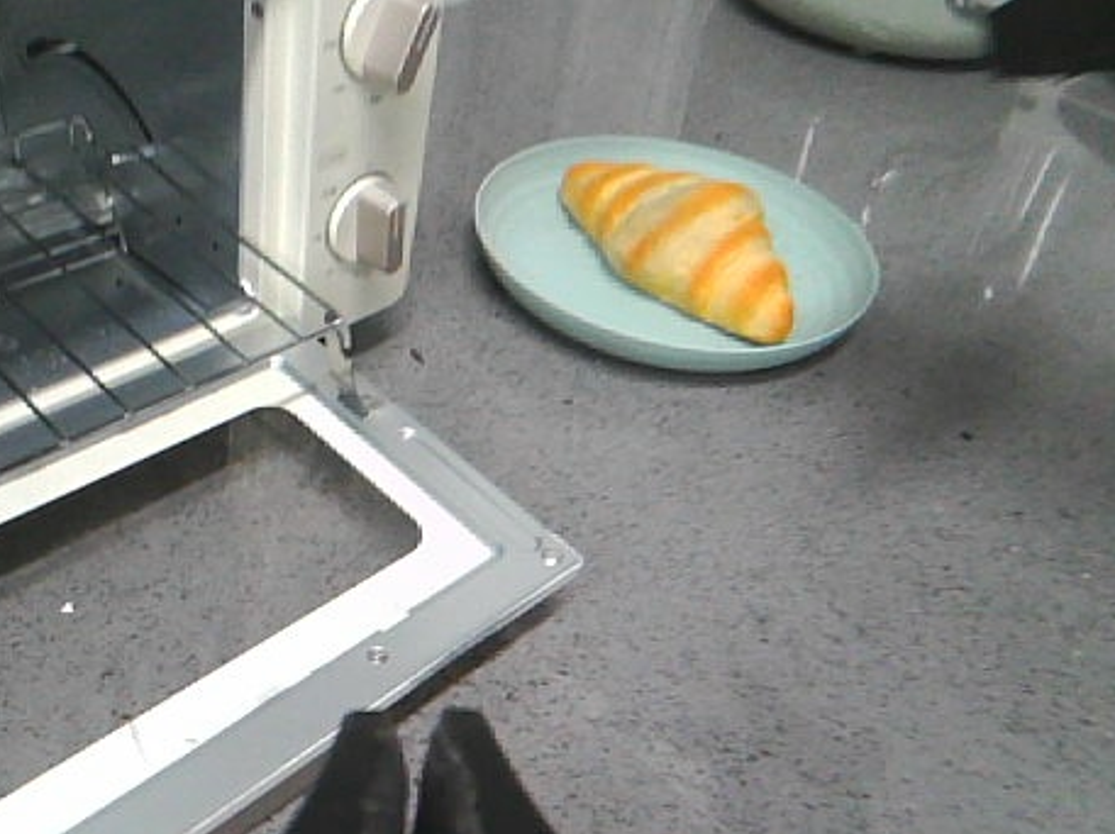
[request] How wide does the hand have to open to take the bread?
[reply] Roughly 6.5 cm.
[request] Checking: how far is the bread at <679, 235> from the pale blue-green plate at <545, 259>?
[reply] Roughly 6.8 cm.
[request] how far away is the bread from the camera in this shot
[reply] Roughly 57.2 cm.
